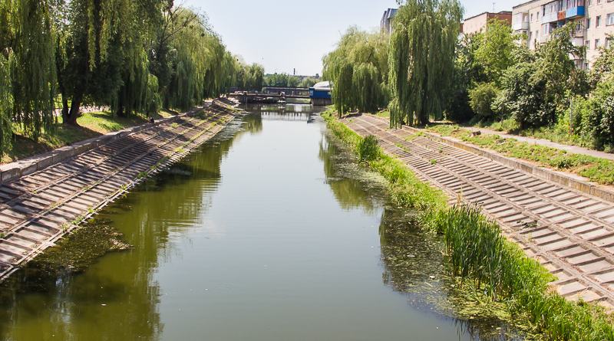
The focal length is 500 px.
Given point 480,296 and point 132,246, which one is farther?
point 132,246

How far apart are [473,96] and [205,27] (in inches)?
1109

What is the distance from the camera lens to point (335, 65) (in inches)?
1923

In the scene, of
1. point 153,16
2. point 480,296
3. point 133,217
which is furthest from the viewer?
point 153,16

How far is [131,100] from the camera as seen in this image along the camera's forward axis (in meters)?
30.4

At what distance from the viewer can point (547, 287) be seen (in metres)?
9.34

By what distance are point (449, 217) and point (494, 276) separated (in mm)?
3416

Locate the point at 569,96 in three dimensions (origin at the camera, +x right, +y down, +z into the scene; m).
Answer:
(11.59, -3.29, 22.20)

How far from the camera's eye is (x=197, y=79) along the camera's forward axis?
47.3m

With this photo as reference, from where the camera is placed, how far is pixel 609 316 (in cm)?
819

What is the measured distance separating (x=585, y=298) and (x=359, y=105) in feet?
131

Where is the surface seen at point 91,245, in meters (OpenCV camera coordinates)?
(-5.20, 1.82, 12.12)

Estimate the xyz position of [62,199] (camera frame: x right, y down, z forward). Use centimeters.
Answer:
(-706, 84, 1450)

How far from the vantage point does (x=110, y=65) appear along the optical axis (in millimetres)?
24953

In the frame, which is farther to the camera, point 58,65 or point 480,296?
point 58,65

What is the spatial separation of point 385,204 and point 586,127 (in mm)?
8223

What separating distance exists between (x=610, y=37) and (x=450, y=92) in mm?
10213

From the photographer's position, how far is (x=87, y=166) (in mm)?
18203

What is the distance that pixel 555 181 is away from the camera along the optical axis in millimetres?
14609

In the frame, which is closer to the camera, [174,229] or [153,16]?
[174,229]

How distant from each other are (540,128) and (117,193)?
1869 cm

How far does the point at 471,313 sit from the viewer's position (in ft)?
30.3

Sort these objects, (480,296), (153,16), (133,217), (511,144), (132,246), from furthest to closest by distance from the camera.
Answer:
1. (153,16)
2. (511,144)
3. (133,217)
4. (132,246)
5. (480,296)
